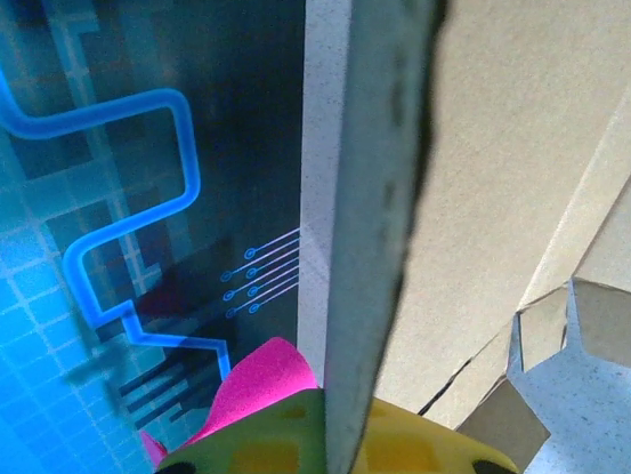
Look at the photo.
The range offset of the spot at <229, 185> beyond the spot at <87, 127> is fourteen centimetres.
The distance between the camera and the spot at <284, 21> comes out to forty-five centimetres.
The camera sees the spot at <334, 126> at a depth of fifty centimetres.
